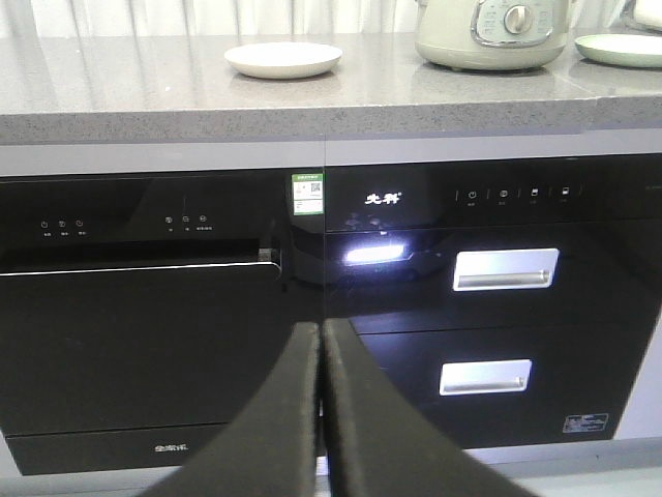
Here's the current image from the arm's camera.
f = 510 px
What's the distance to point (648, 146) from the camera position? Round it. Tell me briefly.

Its depth is about 74 cm.

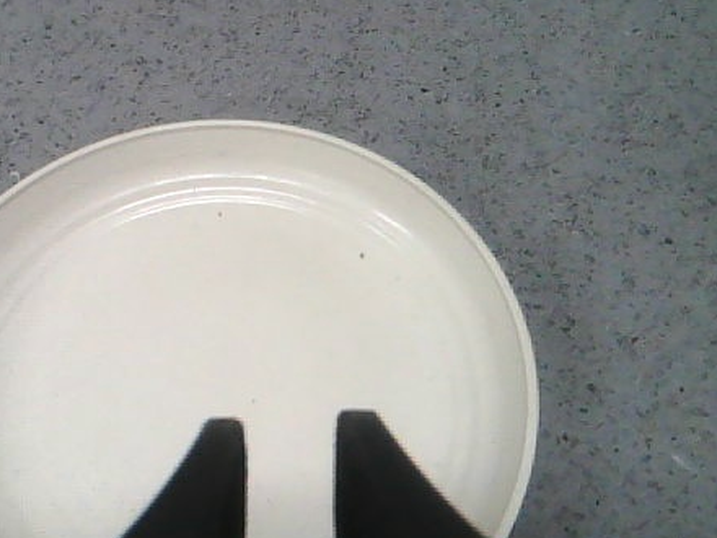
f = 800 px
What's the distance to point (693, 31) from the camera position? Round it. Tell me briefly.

Its depth is about 39 cm.

